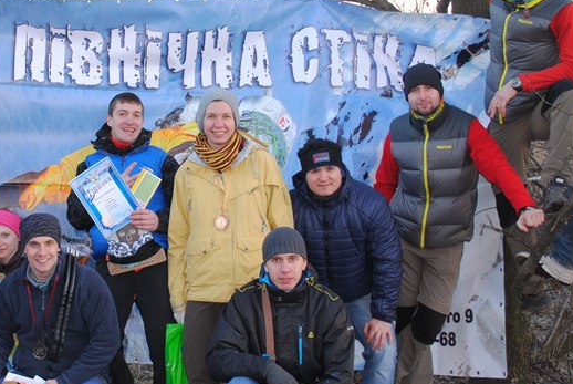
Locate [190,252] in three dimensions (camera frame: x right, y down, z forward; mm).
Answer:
(-474, 299, 4605)

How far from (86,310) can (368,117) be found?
2.21 m

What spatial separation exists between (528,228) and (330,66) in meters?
1.58

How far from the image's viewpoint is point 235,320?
4.27 m

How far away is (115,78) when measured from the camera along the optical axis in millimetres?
5661

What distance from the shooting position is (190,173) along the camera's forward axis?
4684 millimetres

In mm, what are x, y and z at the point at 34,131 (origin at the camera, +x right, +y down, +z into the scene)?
(-1535, -368, 5557)

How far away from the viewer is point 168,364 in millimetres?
4793

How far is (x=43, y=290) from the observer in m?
4.50

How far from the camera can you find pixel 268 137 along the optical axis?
5.73m

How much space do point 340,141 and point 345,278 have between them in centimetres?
127

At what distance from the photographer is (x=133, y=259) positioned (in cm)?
484

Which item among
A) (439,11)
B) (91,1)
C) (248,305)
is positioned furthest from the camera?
(439,11)

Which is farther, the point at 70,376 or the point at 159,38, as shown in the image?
the point at 159,38

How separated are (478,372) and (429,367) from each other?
627 millimetres

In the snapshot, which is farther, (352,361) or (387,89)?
(387,89)

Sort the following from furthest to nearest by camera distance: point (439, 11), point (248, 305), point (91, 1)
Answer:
point (439, 11) > point (91, 1) > point (248, 305)

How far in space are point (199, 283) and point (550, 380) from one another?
2.44 metres

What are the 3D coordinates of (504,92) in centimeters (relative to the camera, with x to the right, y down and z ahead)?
(112, -52, 506)

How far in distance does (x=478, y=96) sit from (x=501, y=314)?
4.20 feet

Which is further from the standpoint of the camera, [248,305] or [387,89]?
[387,89]

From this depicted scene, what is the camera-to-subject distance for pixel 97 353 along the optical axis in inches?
175

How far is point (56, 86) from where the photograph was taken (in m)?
5.59
